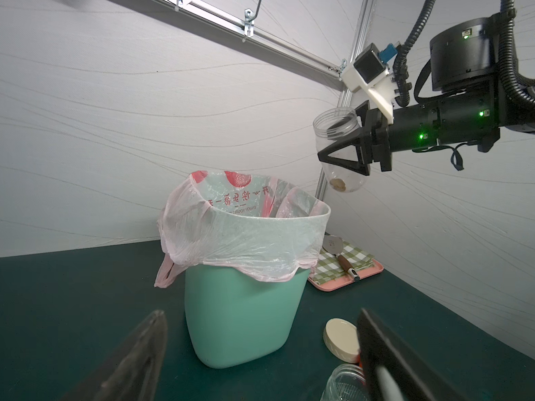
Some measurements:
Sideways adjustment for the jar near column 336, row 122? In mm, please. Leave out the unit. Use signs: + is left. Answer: -105
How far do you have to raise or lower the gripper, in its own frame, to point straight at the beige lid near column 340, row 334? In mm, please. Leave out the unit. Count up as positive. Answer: -342
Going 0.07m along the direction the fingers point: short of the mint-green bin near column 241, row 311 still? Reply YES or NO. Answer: YES
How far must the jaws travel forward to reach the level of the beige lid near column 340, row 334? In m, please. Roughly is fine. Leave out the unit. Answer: 0.22
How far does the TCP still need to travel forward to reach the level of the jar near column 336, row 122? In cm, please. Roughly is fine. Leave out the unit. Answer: 27
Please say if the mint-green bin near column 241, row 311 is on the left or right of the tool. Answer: left
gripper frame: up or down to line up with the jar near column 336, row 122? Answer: up
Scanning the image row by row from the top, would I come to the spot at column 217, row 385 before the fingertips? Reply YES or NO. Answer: NO
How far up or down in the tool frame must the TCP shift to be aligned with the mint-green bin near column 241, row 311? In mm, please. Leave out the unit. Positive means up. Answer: -195
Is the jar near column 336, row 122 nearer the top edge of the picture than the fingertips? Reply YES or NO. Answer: YES
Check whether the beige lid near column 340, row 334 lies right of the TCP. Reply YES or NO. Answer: YES
